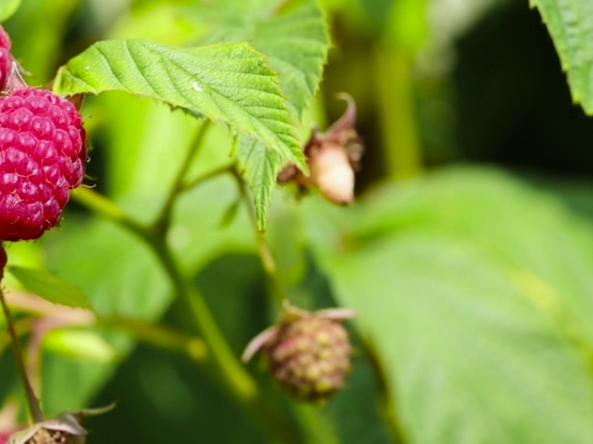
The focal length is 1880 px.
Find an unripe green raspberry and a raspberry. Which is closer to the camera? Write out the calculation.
Unripe green raspberry: pixel (308, 351), depth ~ 29.0 cm
Raspberry: pixel (20, 161), depth ~ 24.6 cm
Comparison: 24.6 < 29.0
Answer: raspberry
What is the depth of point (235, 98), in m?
0.251
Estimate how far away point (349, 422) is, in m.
0.328
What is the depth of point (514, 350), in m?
0.347
